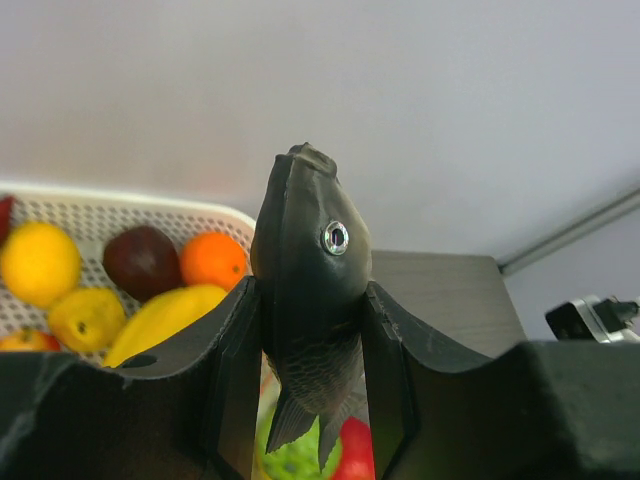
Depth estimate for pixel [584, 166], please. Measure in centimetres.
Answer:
53.0 cm
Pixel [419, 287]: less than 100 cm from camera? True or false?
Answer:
true
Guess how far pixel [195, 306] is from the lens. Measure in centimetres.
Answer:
36.9 cm
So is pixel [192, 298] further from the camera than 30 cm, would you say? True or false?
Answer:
true
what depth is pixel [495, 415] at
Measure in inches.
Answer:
1.7 in
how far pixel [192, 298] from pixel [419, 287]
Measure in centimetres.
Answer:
40.7 cm
